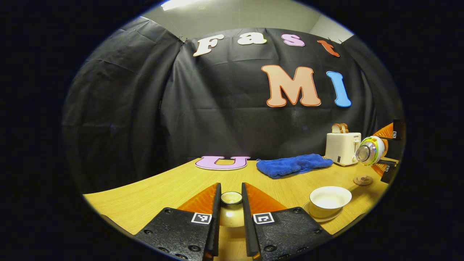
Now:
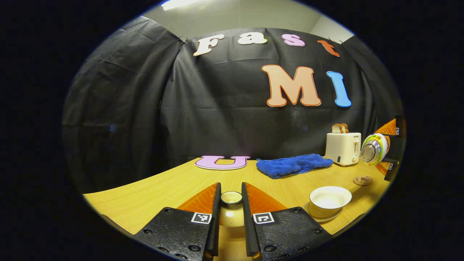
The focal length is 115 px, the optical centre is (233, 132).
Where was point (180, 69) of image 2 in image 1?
[180, 69]
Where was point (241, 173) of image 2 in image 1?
[241, 174]
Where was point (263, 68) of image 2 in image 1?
[263, 68]
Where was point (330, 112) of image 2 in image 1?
[330, 112]
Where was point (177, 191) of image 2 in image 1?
[177, 192]
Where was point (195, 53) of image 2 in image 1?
[194, 54]
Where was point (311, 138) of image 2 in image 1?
[311, 138]
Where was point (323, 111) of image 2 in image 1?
[323, 111]
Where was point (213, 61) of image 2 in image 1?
[213, 61]
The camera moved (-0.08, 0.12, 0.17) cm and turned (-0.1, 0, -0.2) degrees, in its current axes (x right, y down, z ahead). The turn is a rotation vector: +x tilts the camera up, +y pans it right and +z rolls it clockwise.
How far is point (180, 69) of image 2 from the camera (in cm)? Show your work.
In image 1: (180, 69)
Lens distortion: too large to triangulate
Estimated depth ≈ 82.5 cm
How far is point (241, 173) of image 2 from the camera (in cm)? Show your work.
In image 1: (241, 174)
Lens distortion: too large to triangulate
Estimated depth ≈ 46.9 cm
